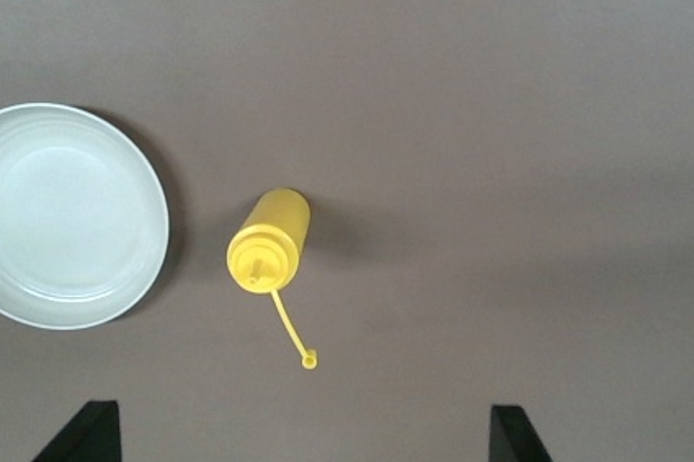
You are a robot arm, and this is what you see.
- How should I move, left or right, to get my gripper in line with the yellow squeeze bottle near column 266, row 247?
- I'm going with left.
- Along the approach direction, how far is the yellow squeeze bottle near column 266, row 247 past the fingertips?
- 24.8 centimeters or so.
